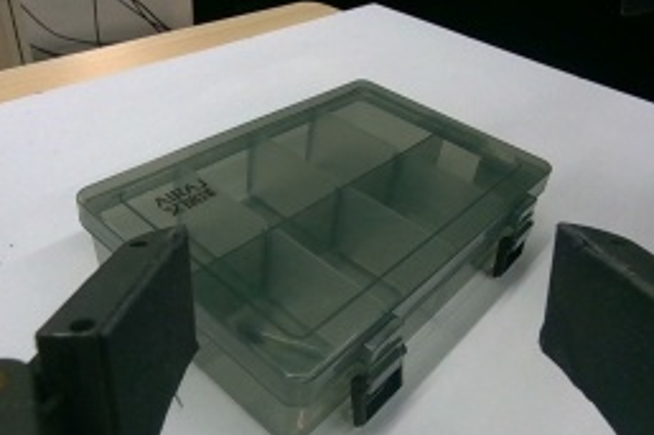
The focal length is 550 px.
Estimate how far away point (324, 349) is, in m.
0.184
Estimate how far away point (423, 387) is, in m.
0.229
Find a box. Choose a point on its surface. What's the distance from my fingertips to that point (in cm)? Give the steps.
Where the fingertips would meet: at (375, 258), depth ≈ 11.4 cm
Box: at (299, 189), depth ≈ 28.9 cm
Forward = object depth − fingertip depth = 28.9 − 11.4 = 17.5 cm
Right of the fingertips ≈ -2.5 cm
Down from the fingertips ≈ -2.4 cm
Straight-line distance = √(forward² + right² + down²) = √(17.5² + (-2.5)² + (-2.4)²) = 17.8 cm
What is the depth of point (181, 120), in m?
0.381
